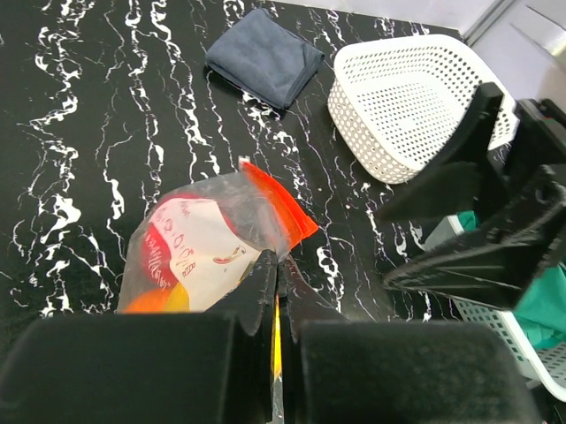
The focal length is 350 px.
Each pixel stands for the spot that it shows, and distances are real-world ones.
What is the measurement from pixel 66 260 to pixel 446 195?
368 millimetres

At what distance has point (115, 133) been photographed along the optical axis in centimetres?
43.6

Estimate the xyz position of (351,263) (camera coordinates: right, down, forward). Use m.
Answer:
(0.091, 0.066, 0.470)

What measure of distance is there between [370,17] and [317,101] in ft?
1.051

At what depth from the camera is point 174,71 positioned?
0.508 m

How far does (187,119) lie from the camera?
18.90 inches

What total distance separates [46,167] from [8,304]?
6.08 inches

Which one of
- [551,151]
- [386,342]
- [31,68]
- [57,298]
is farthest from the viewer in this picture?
[31,68]

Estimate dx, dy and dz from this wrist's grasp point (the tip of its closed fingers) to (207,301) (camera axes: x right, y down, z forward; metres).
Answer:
(-0.037, 0.025, 0.025)

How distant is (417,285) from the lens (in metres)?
0.224

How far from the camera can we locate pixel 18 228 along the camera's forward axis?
14.00 inches

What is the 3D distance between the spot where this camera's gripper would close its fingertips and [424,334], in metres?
0.116

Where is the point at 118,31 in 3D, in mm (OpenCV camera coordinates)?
(-247, -274, 507)

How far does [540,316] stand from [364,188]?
275mm

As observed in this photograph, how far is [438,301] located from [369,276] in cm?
11.4

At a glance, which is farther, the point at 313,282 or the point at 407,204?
the point at 313,282

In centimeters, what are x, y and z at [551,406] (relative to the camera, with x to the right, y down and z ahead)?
(36.7, 26.3, 47.0)

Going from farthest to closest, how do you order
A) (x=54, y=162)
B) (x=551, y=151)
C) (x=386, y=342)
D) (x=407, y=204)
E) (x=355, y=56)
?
(x=355, y=56) → (x=54, y=162) → (x=407, y=204) → (x=551, y=151) → (x=386, y=342)

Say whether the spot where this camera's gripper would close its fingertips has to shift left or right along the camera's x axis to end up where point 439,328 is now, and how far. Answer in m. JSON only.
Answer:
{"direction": "right", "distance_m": 0.018}

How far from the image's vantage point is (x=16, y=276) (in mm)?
337

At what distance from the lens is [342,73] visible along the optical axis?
495mm

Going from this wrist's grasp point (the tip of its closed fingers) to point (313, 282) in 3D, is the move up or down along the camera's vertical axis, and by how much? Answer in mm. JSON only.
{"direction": "down", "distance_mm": 66}

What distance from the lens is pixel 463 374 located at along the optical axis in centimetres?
3.2

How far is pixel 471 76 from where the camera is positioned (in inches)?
26.07

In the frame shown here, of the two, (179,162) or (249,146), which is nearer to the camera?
(179,162)

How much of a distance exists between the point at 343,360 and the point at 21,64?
1.857 ft

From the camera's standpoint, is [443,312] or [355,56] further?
[355,56]
